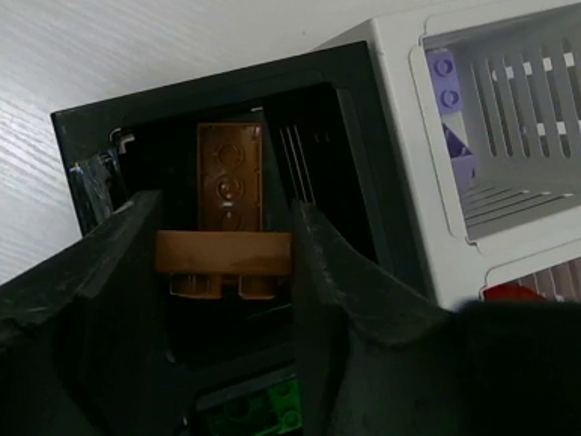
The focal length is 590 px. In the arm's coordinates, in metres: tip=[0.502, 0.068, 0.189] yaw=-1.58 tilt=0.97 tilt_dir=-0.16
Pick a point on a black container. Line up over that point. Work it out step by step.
Black container: pixel (101, 137)
Where the gripper would land: (171, 199)
Gap right in the image ≈ -0.032 m
Gap up in the image ≈ 0.022 m
Image right, in the arm's axes = (cos(yaw), sin(yaw)) = (cos(-1.58), sin(-1.58)) = (-0.009, -1.000)
Image up, in the arm's axes = (-sin(yaw), cos(yaw)) = (1.000, -0.009)
Move = gap right × image right + gap up × image up = -0.032 × (-0.009, -1.000) + 0.022 × (1.000, -0.009) = (0.022, 0.032) m
New position = tip + move = (0.502, 0.068) + (0.022, 0.032) = (0.524, 0.100) m
Length of the move = √(0.022² + 0.032²) = 0.039 m
Lined up before moving (within 0.02 m)? 0.039 ≥ 0.02, so no
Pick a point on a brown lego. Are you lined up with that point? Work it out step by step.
Brown lego: pixel (223, 254)
Where the gripper would land: (171, 199)
Gap right in the image ≈ -0.003 m
Gap up in the image ≈ -0.009 m
Image right, in the arm's axes = (cos(yaw), sin(yaw)) = (cos(-1.58), sin(-1.58)) = (-0.009, -1.000)
Image up, in the arm's axes = (-sin(yaw), cos(yaw)) = (1.000, -0.009)
Move = gap right × image right + gap up × image up = -0.003 × (-0.009, -1.000) + (-0.009) × (1.000, -0.009) = (-0.009, 0.003) m
New position = tip + move = (0.502, 0.068) + (-0.009, 0.003) = (0.493, 0.071) m
Length of the move = √((-0.009)² + 0.003²) = 0.009 m
Lined up (within 0.02 m)? 0.009 < 0.02, so yes
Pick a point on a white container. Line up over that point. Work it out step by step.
White container: pixel (399, 65)
Where the gripper would land: (171, 199)
Gap right in the image ≈ 0.068 m
Gap up in the image ≈ 0.049 m
Image right, in the arm's axes = (cos(yaw), sin(yaw)) = (cos(-1.58), sin(-1.58)) = (-0.009, -1.000)
Image up, in the arm's axes = (-sin(yaw), cos(yaw)) = (1.000, -0.009)
Move = gap right × image right + gap up × image up = 0.068 × (-0.009, -1.000) + 0.049 × (1.000, -0.009) = (0.048, -0.068) m
New position = tip + move = (0.502, 0.068) + (0.048, -0.068) = (0.550, 0.000) m
Length of the move = √(0.048² + (-0.068)²) = 0.083 m
Lined up before moving (within 0.02 m)? 0.083 ≥ 0.02, so no
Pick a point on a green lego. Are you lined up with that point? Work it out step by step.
Green lego: pixel (250, 418)
Where the gripper would land: (171, 199)
Gap right in the image ≈ 0.036 m
Gap up in the image ≈ -0.102 m
Image right, in the arm's axes = (cos(yaw), sin(yaw)) = (cos(-1.58), sin(-1.58)) = (-0.009, -1.000)
Image up, in the arm's axes = (-sin(yaw), cos(yaw)) = (1.000, -0.009)
Move = gap right × image right + gap up × image up = 0.036 × (-0.009, -1.000) + (-0.102) × (1.000, -0.009) = (-0.102, -0.035) m
New position = tip + move = (0.502, 0.068) + (-0.102, -0.035) = (0.400, 0.033) m
Length of the move = √((-0.102)² + (-0.035)²) = 0.108 m
Lined up (within 0.02 m)? 0.108 ≥ 0.02, so no
